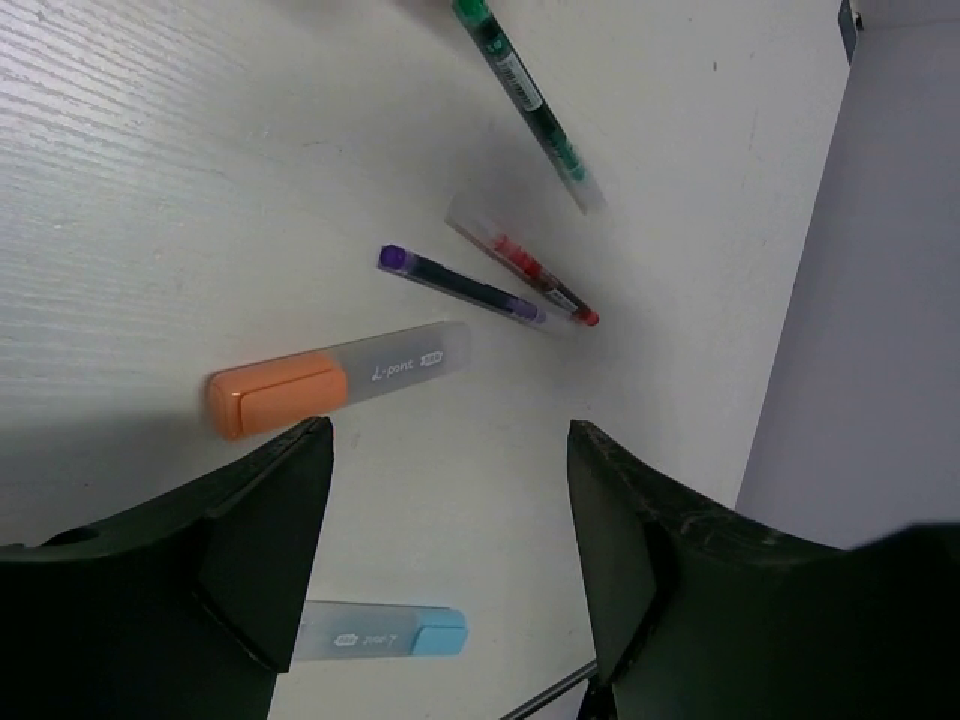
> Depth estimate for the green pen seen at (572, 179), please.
Looks like 314 millimeters.
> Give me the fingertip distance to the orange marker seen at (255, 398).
The orange marker seen at (255, 398) is 77 millimeters away.
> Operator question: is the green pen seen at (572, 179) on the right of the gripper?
yep
